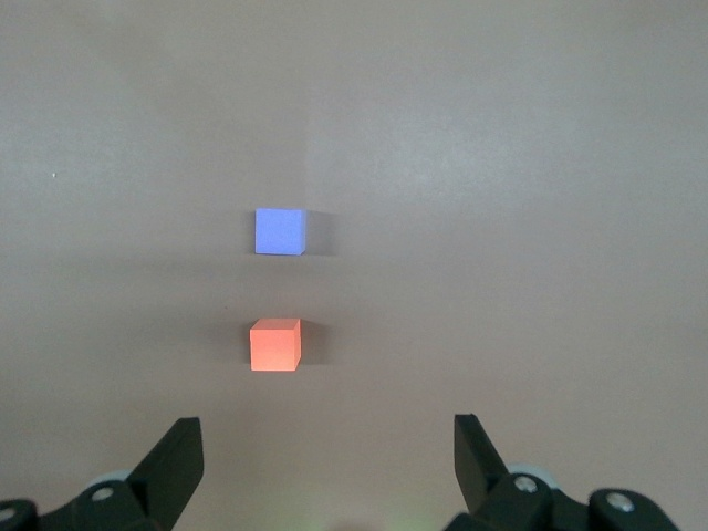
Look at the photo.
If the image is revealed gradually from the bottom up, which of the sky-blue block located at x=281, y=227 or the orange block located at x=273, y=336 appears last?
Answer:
The sky-blue block
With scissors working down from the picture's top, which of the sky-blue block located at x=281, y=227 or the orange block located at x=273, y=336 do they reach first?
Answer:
The sky-blue block
